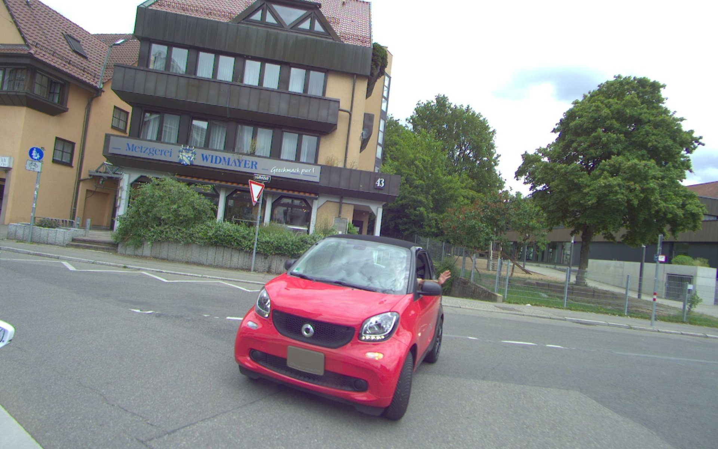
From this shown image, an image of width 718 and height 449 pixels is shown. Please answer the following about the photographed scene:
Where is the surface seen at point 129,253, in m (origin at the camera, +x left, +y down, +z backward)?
(7.52, 0.60, -12.02)

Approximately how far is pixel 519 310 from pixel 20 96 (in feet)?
76.0

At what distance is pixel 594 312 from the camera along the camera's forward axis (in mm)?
13846

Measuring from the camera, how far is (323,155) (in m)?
16.7

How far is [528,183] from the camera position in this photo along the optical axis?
20.2 meters

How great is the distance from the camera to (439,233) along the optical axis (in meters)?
25.3

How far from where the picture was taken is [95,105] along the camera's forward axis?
20.7m

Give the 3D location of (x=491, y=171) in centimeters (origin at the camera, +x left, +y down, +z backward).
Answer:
(-1123, -523, -3169)

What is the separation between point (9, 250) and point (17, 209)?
398 inches

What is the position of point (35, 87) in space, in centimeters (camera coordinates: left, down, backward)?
(1588, -692, -1804)

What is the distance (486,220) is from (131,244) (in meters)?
13.8

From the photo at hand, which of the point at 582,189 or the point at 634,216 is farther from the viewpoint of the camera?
the point at 634,216

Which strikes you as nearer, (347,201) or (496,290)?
(496,290)

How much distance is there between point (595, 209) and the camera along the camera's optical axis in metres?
16.2

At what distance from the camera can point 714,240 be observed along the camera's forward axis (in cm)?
2516

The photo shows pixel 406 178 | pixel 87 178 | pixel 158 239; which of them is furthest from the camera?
pixel 406 178

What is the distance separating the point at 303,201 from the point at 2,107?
15047 millimetres

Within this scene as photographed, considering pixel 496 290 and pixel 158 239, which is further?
pixel 496 290

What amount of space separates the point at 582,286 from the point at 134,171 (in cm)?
2150

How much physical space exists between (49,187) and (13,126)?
2.97m

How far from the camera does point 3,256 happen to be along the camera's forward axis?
9344 millimetres

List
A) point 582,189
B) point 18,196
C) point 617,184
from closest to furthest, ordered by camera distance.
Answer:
point 617,184, point 582,189, point 18,196

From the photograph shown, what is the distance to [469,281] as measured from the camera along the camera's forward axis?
15.9 metres
